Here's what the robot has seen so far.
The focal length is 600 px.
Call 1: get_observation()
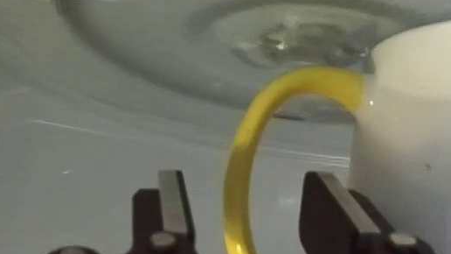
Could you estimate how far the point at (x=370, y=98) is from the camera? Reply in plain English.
Somewhere near 19.2 centimeters.
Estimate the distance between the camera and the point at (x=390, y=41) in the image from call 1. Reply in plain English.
Close to 19.0 centimeters.
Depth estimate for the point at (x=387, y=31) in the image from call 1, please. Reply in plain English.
The camera is 19.0 centimeters from the point at (x=387, y=31) in the image from call 1.
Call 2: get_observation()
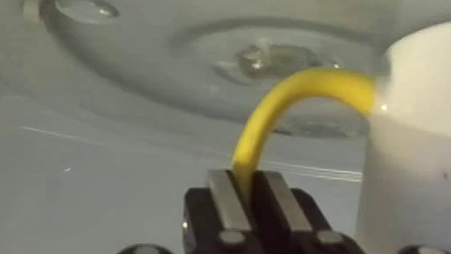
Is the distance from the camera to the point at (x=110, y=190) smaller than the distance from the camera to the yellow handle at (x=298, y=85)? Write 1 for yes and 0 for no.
0
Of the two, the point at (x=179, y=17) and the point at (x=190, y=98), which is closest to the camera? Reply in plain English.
Closer: the point at (x=179, y=17)
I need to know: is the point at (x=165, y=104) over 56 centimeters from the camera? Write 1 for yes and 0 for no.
0
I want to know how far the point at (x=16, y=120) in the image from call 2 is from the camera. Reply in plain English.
Looks like 32.2 centimeters.
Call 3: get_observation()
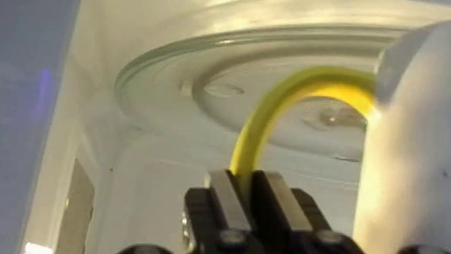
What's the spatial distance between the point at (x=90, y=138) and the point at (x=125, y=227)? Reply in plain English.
16.8 centimeters or so.
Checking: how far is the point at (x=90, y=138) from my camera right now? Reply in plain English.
Around 30.8 centimeters.
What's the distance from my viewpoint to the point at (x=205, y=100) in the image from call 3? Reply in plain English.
About 35.1 centimeters from the camera.
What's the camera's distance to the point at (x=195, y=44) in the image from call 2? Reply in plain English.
It's 21.1 centimeters away.
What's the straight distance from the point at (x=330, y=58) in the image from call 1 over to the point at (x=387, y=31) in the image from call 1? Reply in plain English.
The distance is about 2.8 centimeters.
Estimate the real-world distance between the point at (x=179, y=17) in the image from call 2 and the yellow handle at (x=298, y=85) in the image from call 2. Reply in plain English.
~4.3 centimeters
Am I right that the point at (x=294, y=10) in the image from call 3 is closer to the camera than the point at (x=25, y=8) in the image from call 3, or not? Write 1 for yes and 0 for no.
0
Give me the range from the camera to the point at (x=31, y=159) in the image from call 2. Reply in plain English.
Approximately 33.3 centimeters.
